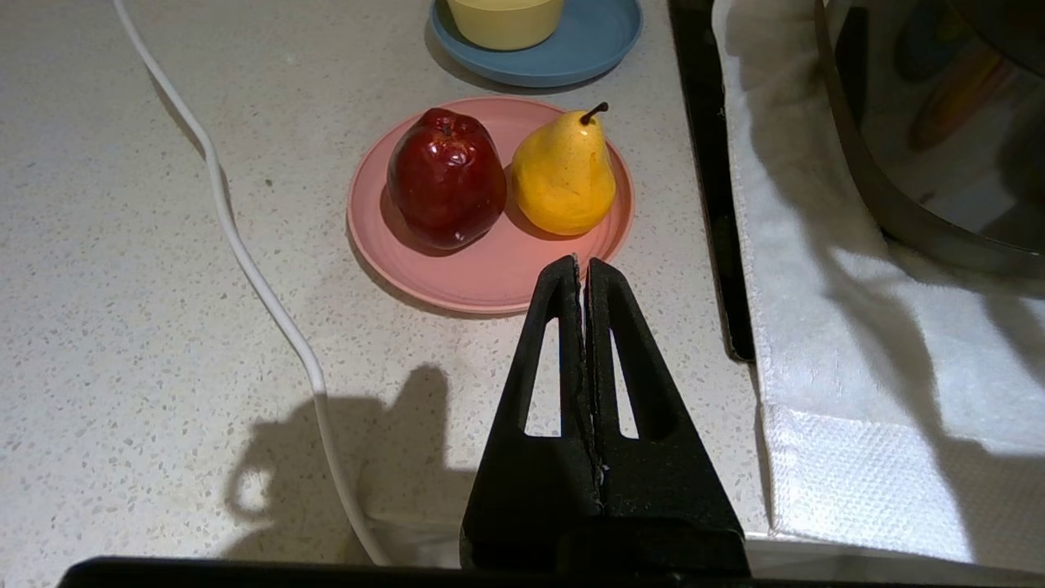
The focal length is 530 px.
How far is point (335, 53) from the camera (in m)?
0.503
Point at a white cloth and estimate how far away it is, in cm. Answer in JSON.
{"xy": [901, 358], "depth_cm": 33.1}
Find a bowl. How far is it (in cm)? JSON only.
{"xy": [506, 25], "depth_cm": 47.1}
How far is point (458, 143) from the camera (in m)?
0.313
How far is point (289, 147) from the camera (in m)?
0.435
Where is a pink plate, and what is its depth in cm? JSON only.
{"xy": [477, 280], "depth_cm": 36.3}
